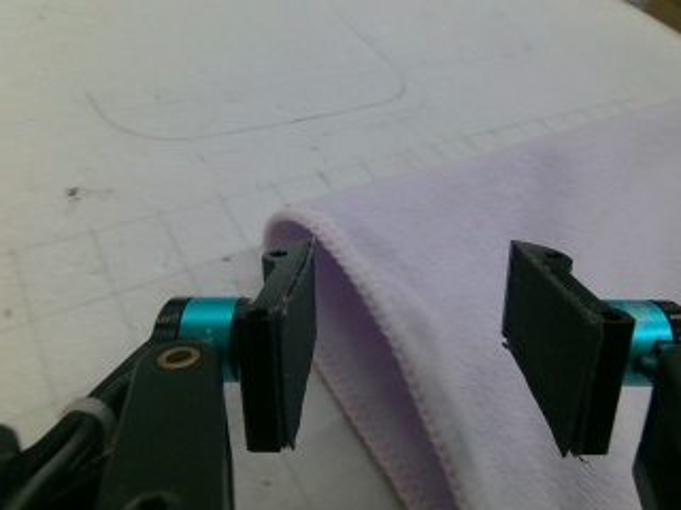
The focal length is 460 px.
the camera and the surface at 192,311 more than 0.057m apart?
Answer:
yes
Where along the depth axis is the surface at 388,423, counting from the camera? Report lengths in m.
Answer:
0.12m
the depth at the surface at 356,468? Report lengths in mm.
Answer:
111mm
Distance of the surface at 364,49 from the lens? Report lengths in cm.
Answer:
25cm
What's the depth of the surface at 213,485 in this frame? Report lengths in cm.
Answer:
5cm
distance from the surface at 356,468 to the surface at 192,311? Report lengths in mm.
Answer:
59mm
